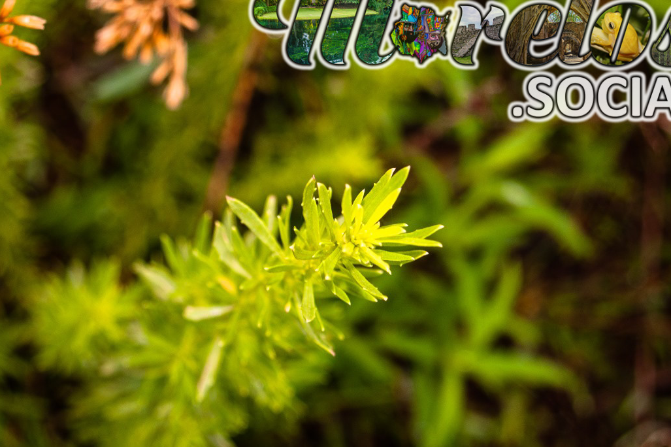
Any idea how wide the green plant sprig at <213, 329> is (m)? Number only. -> 0.039
distance camera the green plant sprig at <213, 329>
[m] Number only. -> 0.169
